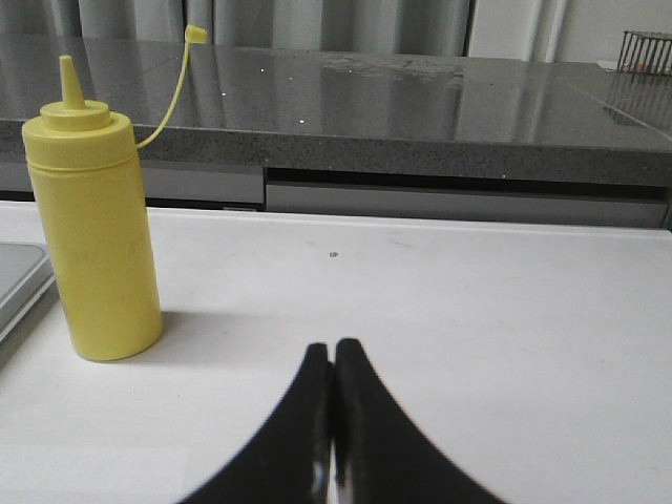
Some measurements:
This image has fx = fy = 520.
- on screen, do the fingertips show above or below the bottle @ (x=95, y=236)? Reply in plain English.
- The fingertips appear below the bottle @ (x=95, y=236) in the picture.
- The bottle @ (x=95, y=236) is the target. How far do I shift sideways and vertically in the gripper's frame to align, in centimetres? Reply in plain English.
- You'd move 14.8 cm left and 3.8 cm down.
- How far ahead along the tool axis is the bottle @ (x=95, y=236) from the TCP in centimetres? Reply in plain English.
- Around 19.6 cm forward.
